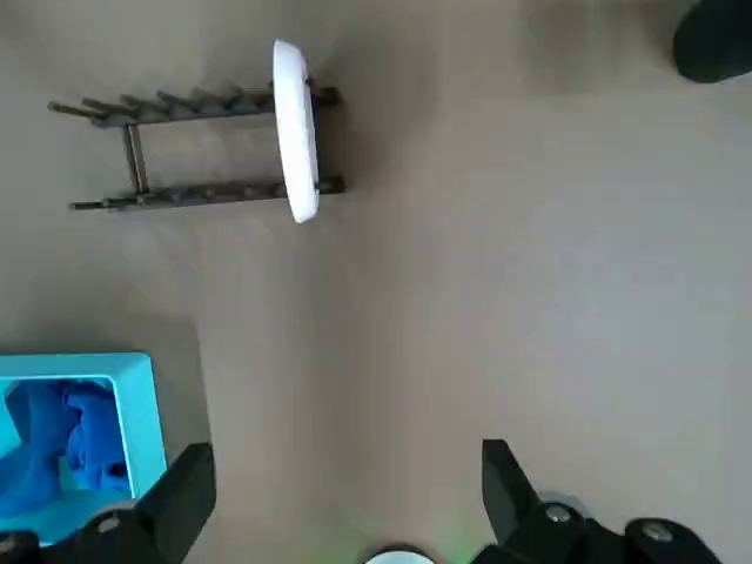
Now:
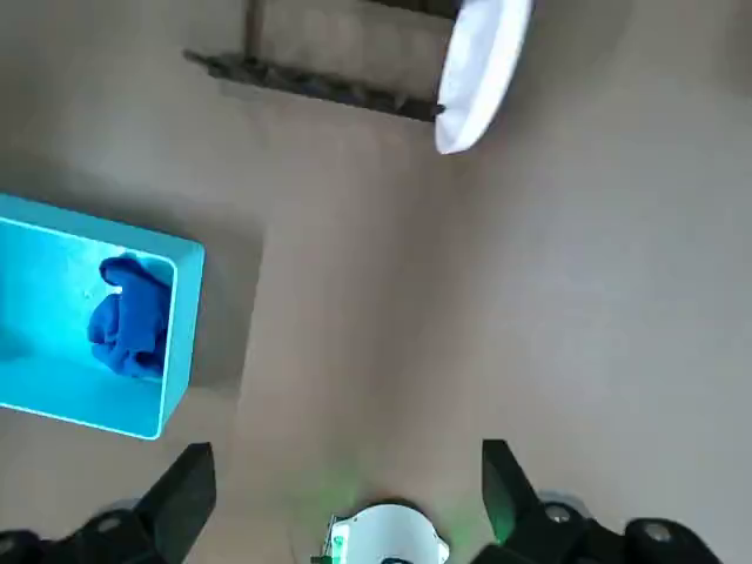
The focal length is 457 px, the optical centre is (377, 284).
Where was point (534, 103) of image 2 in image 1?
[384, 155]
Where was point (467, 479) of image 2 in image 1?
[453, 508]
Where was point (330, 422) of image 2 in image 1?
[307, 485]
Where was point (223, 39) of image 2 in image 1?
[118, 180]
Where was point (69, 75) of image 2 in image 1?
[4, 245]
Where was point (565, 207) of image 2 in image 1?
[445, 231]
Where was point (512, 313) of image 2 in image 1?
[434, 337]
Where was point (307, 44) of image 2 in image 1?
[183, 164]
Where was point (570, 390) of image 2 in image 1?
[516, 394]
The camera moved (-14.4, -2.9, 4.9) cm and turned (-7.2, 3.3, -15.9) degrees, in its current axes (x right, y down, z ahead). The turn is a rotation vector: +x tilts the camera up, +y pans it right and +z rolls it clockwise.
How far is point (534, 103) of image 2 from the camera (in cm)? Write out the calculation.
Match in image 1: (384, 155)
Lens distortion: small
Without the rotation = (384, 155) rotated by (7.2, -3.3, 15.9) degrees = (402, 95)
Parallax in x = 402 − 534 = -132 px
Pixels from centre = 402 − 377 = 25 px
Depth = (focal length × move right − pixels from centre × move ahead) ÷ parallax = (457 × (-14.4) − 25 × 4.9) ÷ (-132) = (-6580.8 − 122.5) ÷ (-132) = -6703.3 ÷ (-132) = 50.8 cm
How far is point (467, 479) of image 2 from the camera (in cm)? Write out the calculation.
Match in image 1: (453, 508)
Lens distortion: small
Without the rotation = (453, 508) rotated by (7.2, -3.3, 15.9) degrees = (370, 448)
Parallax in x = 370 − 467 = -97 px
Pixels from centre = 370 − 377 = -7 px
Depth = (focal length × move right − pixels from centre × move ahead) ÷ parallax = (457 × (-14.4) − (-7) × 4.9) ÷ (-97) = (-6580.8 − (-34.3)) ÷ (-97) = -6546.5 ÷ (-97) = 67.5 cm
